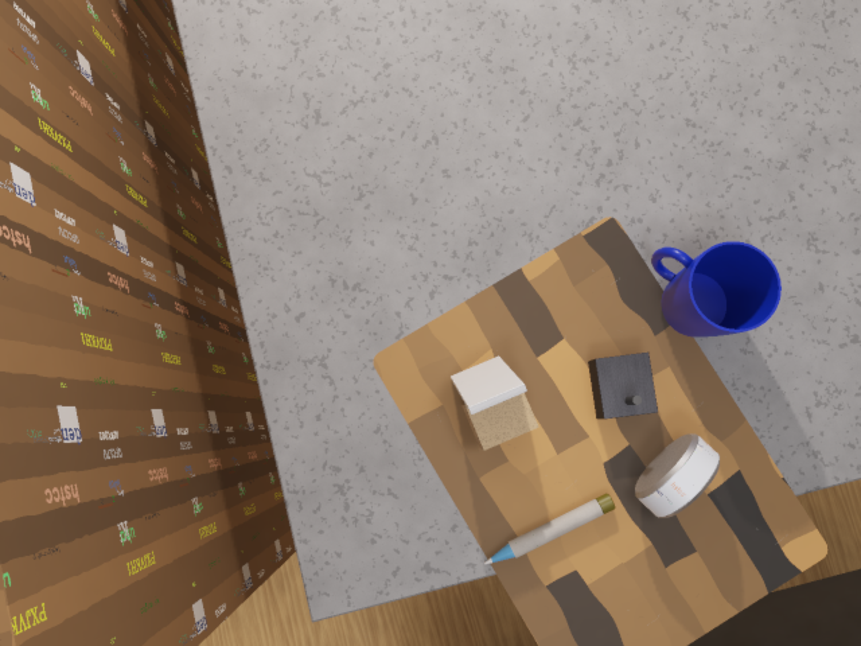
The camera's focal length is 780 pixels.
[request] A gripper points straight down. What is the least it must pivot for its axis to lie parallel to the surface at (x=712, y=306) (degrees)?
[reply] 90
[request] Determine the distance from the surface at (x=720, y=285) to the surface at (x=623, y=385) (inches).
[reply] 6.3
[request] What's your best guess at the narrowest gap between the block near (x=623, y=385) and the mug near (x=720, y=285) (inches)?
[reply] 1.7
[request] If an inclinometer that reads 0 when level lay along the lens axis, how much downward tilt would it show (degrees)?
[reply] 83
